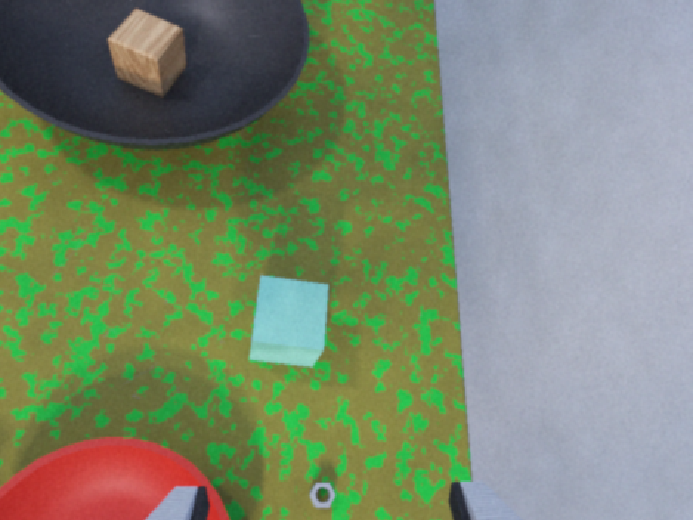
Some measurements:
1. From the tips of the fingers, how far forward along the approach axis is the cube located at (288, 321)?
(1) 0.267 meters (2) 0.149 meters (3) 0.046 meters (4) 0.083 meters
4
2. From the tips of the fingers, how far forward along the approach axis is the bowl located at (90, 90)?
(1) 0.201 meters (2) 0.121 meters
1
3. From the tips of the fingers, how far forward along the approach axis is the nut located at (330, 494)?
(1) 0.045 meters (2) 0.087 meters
1
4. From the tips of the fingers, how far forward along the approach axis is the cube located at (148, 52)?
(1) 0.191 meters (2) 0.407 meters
1
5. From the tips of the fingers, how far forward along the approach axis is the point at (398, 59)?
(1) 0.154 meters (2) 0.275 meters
2
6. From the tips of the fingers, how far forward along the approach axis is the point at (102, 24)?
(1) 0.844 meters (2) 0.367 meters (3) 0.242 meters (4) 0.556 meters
3
